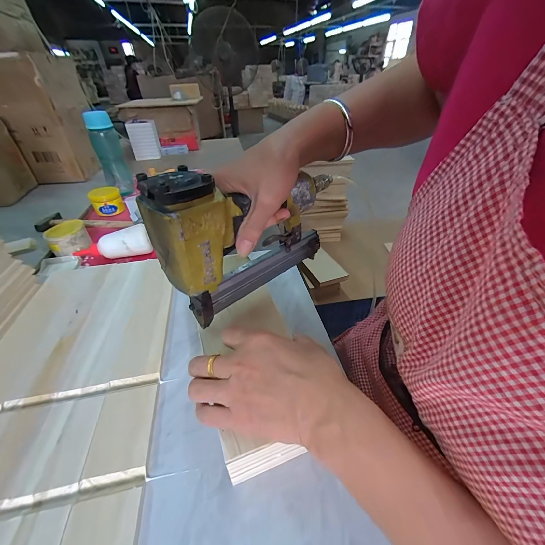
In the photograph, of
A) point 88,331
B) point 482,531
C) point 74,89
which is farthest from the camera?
point 74,89

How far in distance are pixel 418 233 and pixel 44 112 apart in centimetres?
112.5

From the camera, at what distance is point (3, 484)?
0.792 ft

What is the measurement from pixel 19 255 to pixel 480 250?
789 millimetres

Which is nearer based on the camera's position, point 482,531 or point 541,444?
point 541,444

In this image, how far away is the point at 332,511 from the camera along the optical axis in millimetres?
226

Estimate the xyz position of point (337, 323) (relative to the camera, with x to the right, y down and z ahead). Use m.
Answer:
(0.226, 0.180, 0.919)

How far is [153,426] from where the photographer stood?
0.283 m

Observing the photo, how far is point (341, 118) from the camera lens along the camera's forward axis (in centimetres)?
26.7

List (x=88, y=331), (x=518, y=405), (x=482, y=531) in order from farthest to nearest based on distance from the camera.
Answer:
(x=88, y=331) → (x=482, y=531) → (x=518, y=405)

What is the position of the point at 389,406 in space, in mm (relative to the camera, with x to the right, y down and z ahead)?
(132, 152, 297)

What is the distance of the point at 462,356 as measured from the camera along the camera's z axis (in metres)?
0.131

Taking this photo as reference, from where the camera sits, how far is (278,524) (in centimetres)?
22.3

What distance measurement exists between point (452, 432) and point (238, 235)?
21.8cm

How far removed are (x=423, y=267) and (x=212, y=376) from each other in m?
0.191

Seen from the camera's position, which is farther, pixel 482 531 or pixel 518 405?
pixel 482 531

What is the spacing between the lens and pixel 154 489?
0.242 m

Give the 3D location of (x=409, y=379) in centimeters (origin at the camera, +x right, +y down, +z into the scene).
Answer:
(9.3, 7.3, 17.9)

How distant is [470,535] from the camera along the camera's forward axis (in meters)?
0.141

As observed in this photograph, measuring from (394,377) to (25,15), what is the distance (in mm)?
1882

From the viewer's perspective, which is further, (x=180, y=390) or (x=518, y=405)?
(x=180, y=390)

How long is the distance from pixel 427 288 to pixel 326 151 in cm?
18.8

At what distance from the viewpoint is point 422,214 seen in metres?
0.205
